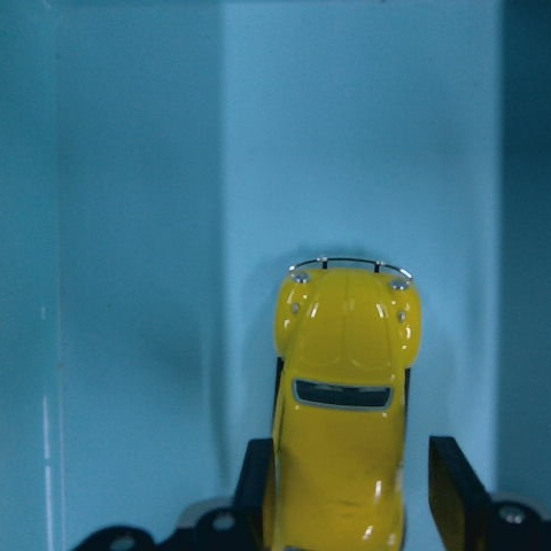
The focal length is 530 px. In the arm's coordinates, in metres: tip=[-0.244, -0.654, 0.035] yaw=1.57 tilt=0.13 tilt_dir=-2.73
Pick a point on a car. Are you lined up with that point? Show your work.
Car: at (343, 390)
Spot straight below the gripper: (351, 471)
Offset right in the image ~ -0.002 m
Offset up in the image ~ 0.026 m
Image right, in the arm's axes = (cos(yaw), sin(yaw)) = (cos(1.57), sin(1.57)) = (0.001, 1.000)
Image up, in the arm's axes = (-sin(yaw), cos(yaw)) = (-1.000, 0.001)
Move = offset right * image right + offset up * image up = -0.002 * (0.001, 1.000) + 0.026 * (-1.000, 0.001) = (-0.026, -0.002) m
Target = tip + move = (-0.244, -0.654) + (-0.026, -0.002) = (-0.270, -0.656) m
Length of the move = sqrt((-0.026)**2 + (-0.002)**2) = 0.026 m
Lined up (within 0.02 m)? 0.026 >= 0.02, so no
